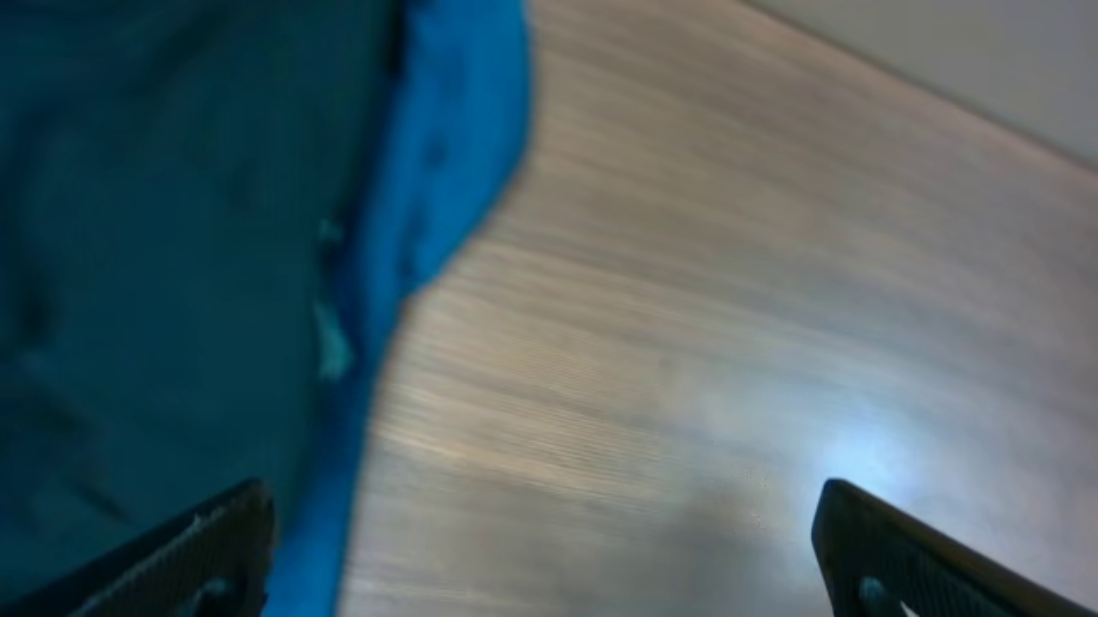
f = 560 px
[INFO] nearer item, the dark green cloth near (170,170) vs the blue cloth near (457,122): dark green cloth
